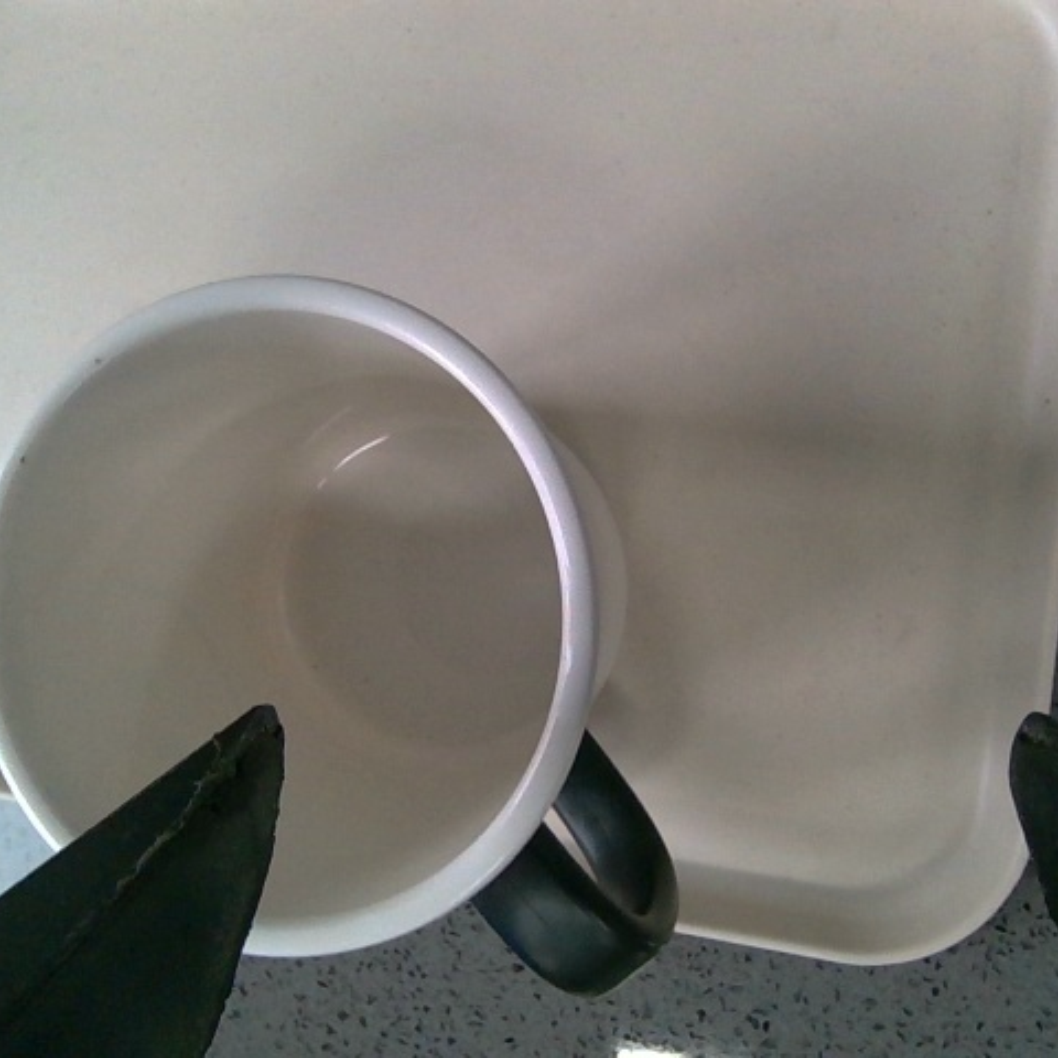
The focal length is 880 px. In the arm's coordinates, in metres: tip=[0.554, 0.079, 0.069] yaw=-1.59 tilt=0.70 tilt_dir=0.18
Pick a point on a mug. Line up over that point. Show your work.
Mug: pixel (283, 497)
Where the gripper would land: (678, 711)
Offset right in the picture: about -0.090 m
Offset up in the picture: about 0.047 m
Picture right, in the arm's axes = (cos(yaw), sin(yaw)) = (cos(-1.59), sin(-1.59)) = (-0.019, -1.000)
Picture up, in the arm's axes = (-sin(yaw), cos(yaw)) = (1.000, -0.019)
Move = offset right * picture right + offset up * picture up = -0.090 * (-0.019, -1.000) + 0.047 * (1.000, -0.019) = (0.049, 0.089) m
Target = tip + move = (0.554, 0.079) + (0.049, 0.089) = (0.603, 0.168) m
Distance to move = sqrt(0.049^2 + 0.089^2) = 0.102 m
Lined up before the move (within 0.02 m)? 0.102 >= 0.02, so no
